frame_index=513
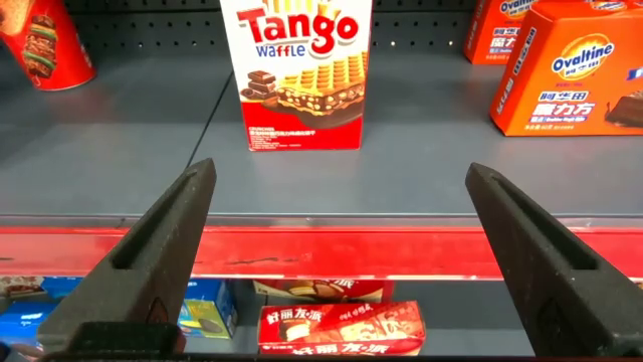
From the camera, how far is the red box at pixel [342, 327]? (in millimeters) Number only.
497
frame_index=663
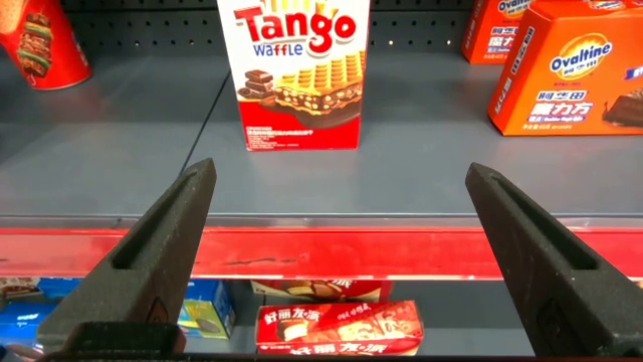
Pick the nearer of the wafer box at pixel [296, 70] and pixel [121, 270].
pixel [121, 270]
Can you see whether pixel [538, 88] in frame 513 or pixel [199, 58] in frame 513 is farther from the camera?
pixel [199, 58] in frame 513
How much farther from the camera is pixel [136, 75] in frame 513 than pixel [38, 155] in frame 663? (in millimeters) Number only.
115
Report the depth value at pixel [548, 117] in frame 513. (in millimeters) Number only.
285
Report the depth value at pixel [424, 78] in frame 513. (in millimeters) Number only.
395
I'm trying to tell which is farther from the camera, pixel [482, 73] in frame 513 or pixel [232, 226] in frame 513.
pixel [482, 73] in frame 513
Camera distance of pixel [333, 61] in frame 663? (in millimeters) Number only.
244
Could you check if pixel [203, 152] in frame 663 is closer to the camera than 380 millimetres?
Yes
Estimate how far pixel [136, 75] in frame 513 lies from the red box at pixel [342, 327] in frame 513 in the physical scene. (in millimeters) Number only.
452
